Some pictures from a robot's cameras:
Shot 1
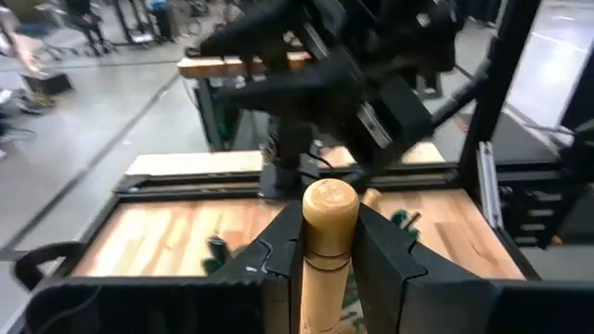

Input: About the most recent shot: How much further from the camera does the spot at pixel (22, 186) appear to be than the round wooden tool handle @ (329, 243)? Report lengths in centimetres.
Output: 211.8
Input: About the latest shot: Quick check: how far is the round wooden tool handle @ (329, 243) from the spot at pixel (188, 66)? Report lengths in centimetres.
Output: 159.7
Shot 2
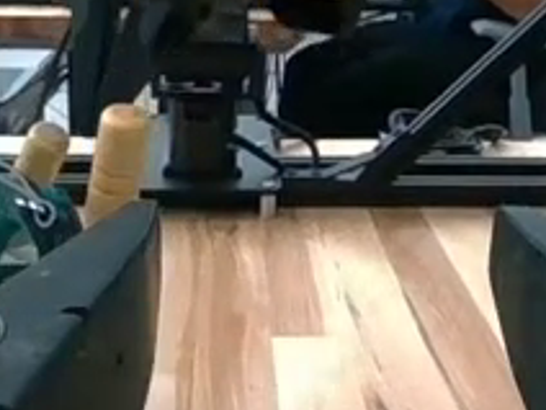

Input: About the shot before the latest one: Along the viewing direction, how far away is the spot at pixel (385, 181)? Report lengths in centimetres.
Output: 62.9
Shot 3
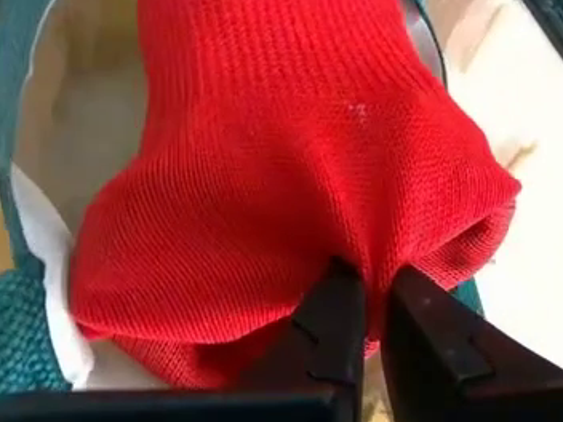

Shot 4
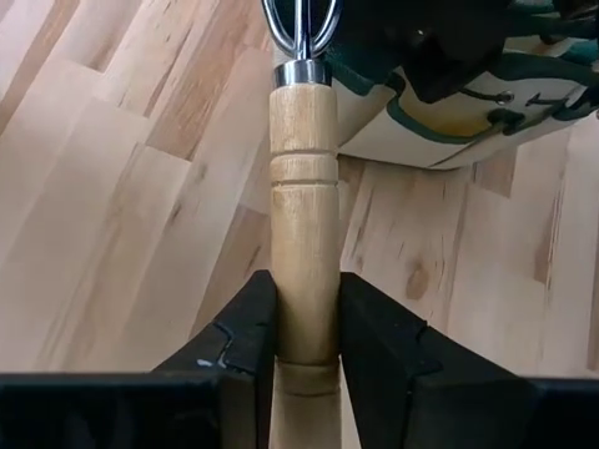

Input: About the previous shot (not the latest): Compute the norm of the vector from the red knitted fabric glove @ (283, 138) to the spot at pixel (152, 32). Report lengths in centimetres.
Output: 4.6
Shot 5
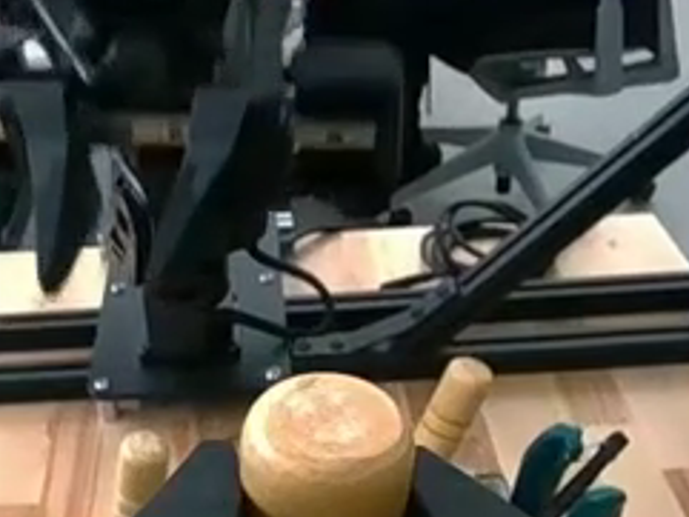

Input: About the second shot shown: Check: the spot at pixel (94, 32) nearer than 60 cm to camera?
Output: Yep.
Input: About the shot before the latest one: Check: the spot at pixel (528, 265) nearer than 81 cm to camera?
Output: Yep.
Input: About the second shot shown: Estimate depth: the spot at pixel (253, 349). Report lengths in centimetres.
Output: 48.6
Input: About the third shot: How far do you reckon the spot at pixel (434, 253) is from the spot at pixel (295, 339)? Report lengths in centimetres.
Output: 5.0
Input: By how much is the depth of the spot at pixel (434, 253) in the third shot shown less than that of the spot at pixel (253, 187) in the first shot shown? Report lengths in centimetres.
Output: 53.7
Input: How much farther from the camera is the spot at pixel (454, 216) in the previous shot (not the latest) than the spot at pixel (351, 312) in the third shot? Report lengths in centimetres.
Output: 28.1
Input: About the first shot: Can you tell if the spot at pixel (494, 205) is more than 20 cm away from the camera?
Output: Yep.
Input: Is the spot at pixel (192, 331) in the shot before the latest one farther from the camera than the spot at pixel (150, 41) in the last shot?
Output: Nope.
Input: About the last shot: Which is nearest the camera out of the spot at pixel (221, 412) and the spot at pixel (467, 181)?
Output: spot at pixel (221, 412)
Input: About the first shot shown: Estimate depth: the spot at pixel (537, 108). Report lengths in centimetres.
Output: 265.4
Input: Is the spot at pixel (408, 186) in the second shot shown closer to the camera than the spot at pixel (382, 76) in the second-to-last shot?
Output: Nope.
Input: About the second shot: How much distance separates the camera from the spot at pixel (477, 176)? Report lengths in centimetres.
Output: 71.7
